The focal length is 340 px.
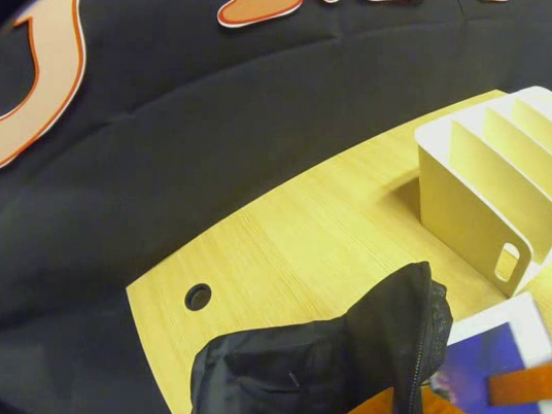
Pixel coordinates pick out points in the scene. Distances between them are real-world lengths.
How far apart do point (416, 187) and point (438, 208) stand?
152 mm

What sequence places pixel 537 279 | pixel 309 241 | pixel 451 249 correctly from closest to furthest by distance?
pixel 537 279, pixel 451 249, pixel 309 241

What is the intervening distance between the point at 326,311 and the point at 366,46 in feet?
1.742

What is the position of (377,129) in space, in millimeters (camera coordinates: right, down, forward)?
(221, -211, 727)

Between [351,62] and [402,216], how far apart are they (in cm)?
34.5

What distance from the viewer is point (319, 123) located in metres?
0.636

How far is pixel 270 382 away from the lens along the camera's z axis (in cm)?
35.4

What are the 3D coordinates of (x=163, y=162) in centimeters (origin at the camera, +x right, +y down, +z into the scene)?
(-19.5, -9.0, 53.4)

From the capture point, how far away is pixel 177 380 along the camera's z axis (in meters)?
0.461

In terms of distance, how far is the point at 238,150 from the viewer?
0.597 m

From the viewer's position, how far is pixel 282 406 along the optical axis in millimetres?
325

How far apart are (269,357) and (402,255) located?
10.83 inches

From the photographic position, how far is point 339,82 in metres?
0.582

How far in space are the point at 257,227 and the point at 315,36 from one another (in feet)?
1.339

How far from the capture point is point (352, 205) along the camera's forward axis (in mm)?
609

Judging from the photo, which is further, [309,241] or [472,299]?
[309,241]

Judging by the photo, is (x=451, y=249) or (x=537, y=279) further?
(x=451, y=249)

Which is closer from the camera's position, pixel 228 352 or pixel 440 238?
pixel 228 352

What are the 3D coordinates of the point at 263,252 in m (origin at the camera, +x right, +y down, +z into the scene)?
(-0.024, 0.092, 0.594)

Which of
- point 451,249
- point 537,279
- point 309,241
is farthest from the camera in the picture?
point 309,241

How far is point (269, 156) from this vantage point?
0.639 meters

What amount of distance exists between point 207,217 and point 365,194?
0.317 meters

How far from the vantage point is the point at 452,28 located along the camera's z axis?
1.680 ft
